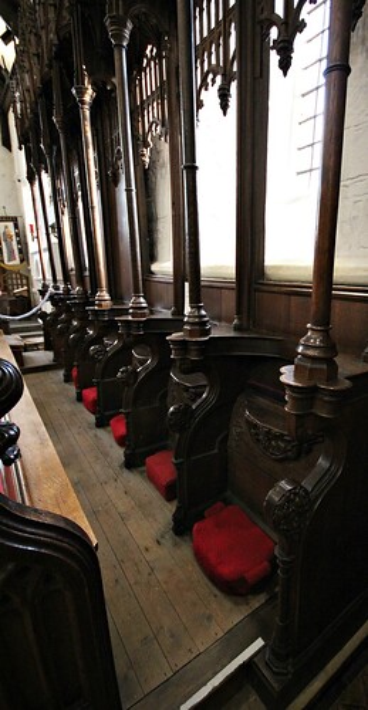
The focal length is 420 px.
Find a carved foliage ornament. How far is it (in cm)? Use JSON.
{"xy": [277, 440], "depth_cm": 188.2}
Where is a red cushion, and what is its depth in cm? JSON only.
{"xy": [232, 548], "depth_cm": 193.1}
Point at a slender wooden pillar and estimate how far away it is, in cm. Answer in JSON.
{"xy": [125, 134], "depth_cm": 235.0}
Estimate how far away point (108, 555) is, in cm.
209.0
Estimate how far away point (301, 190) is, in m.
2.072
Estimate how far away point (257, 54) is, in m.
2.024
